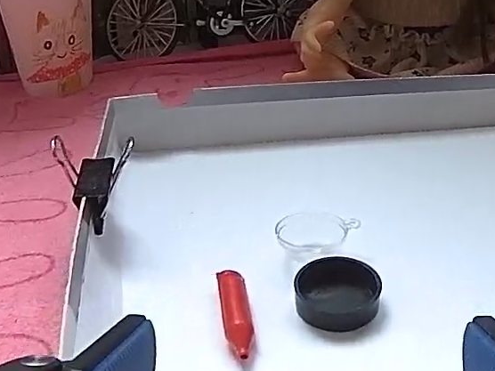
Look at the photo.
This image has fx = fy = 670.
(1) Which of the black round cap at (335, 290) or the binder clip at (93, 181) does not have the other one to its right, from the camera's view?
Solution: The black round cap.
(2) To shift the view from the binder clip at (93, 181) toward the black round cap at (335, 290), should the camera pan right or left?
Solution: Right.
